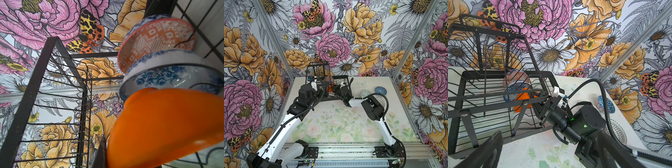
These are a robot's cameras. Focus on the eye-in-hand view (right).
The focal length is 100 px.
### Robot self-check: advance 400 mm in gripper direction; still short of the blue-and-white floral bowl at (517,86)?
nope

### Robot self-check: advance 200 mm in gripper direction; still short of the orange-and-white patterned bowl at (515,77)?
yep

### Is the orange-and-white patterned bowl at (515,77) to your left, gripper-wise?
yep

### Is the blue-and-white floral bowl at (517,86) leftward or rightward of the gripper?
For the blue-and-white floral bowl at (517,86), it's left.

